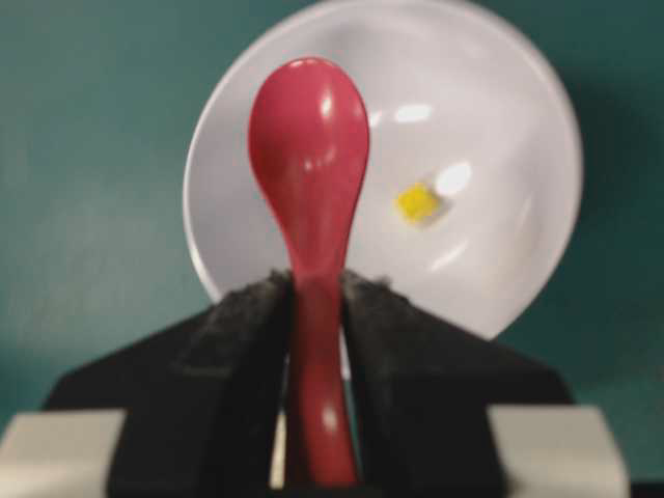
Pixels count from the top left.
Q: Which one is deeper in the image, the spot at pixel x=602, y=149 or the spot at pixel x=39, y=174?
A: The spot at pixel x=39, y=174.
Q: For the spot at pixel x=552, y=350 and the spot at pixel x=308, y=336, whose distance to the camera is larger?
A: The spot at pixel x=552, y=350.
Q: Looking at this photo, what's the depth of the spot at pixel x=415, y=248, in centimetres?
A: 29.1 cm.
